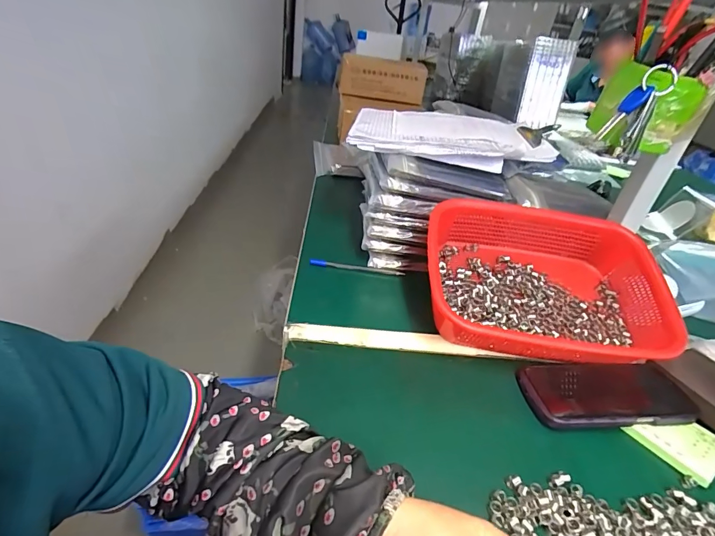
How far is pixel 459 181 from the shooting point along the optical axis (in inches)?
22.91

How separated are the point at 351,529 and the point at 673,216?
1.039 m

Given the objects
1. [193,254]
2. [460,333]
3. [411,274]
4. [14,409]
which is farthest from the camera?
[193,254]

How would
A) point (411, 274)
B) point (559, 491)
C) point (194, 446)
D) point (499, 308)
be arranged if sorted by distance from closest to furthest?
point (194, 446), point (559, 491), point (499, 308), point (411, 274)

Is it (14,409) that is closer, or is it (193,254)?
(14,409)

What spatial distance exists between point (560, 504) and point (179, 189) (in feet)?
6.080

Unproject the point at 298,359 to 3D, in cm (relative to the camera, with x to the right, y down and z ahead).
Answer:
(-6.4, 9.8, 43.2)

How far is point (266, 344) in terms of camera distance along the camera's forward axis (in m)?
1.537

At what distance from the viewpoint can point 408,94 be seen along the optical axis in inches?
50.38

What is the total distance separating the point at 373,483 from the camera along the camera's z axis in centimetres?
25.7

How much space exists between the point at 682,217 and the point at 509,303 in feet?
2.244

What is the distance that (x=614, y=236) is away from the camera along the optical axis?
542 millimetres

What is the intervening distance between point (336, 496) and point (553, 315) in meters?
0.376

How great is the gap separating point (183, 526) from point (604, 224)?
0.990 metres

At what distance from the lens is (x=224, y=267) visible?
197.1 centimetres

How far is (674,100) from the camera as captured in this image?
0.431 m

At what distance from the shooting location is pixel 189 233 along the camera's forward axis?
6.949 feet

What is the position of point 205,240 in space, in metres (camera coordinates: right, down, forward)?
(-0.789, -0.142, 2.098)

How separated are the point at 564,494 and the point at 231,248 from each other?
196.6cm

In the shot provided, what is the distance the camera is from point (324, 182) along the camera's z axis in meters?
0.931

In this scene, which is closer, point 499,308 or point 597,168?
point 499,308

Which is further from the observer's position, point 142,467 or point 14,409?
point 142,467

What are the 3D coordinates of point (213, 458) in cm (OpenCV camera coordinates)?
(-10.1, 13.3, 28.2)
